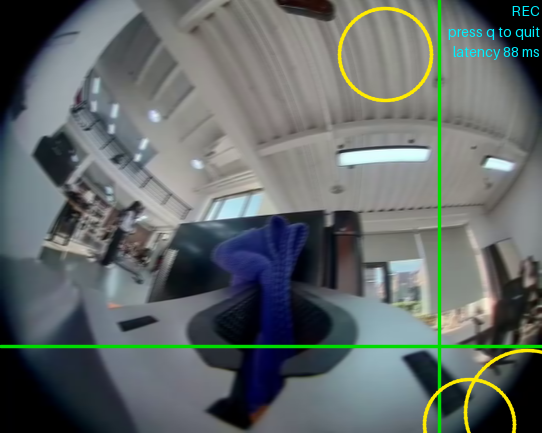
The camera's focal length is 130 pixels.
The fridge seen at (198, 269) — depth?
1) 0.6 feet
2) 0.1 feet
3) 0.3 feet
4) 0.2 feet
1) 0.6 feet
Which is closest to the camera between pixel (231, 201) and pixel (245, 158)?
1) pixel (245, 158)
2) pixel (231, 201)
1) pixel (245, 158)
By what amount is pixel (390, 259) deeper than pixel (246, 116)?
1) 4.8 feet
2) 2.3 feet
2) 2.3 feet
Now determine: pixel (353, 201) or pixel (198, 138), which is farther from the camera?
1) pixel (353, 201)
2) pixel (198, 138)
2) pixel (198, 138)
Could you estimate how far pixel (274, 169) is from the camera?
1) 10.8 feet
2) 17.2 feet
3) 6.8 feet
3) 6.8 feet
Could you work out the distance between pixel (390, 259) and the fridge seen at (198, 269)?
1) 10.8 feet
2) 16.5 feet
1) 10.8 feet
